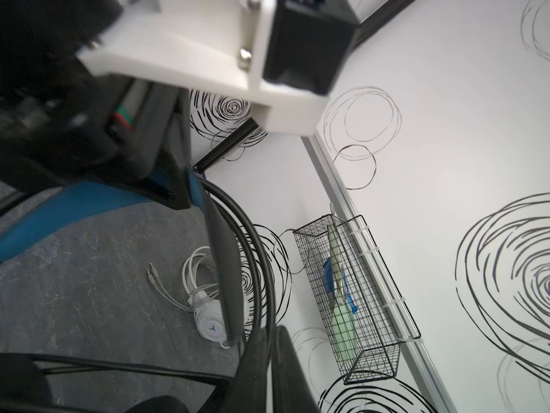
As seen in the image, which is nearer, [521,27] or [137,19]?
[137,19]

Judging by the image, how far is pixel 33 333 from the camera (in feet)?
1.045

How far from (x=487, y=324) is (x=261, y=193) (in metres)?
0.610

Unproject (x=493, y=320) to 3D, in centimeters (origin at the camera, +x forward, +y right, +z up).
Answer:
(45.2, 41.5, -20.1)

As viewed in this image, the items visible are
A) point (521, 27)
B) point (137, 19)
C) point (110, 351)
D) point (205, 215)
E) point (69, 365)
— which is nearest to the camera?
point (137, 19)

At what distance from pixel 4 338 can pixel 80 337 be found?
8.7 centimetres

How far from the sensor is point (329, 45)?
0.259 feet

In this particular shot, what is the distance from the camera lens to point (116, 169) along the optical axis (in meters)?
0.082

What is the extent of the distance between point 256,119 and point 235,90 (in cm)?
1.6

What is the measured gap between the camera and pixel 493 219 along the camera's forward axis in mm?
474

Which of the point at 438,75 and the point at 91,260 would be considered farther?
the point at 438,75

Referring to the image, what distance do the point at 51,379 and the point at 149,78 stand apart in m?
0.448

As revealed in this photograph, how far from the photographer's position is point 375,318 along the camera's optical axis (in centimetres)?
52.2

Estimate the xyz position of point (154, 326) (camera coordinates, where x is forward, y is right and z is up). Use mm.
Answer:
(465, -247, -229)

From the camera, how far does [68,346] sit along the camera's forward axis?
34.4 centimetres

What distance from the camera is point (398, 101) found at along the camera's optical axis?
600mm

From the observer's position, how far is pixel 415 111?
57.6 centimetres

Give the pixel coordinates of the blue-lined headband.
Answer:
[63,211]
